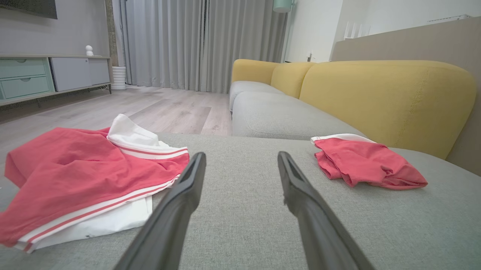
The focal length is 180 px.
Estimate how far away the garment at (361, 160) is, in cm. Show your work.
Actual size ~ 16.9 cm
Edges: (316, 158), (411, 164)
Apparent size = sqrt((411 - 316)**2 + (164 - 158)**2) = 95 px
Depth = focal length * actual size / apparent size = 180 * 16.9 / 95 = 32.0 cm
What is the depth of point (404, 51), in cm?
102.5
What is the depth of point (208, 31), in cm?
331.9
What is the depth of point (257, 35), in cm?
339.5
